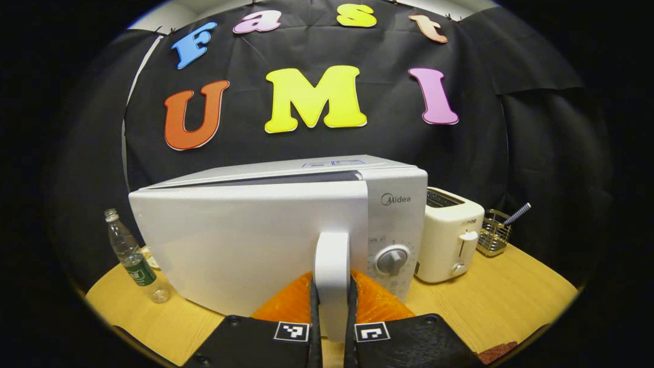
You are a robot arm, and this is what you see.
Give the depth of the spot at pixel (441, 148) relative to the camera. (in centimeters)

62.0cm

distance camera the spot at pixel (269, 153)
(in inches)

24.1in

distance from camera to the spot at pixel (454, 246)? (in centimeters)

23.3cm

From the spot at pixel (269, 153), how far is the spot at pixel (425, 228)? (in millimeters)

530mm

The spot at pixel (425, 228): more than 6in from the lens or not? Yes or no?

yes

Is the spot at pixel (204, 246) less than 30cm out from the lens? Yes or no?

yes

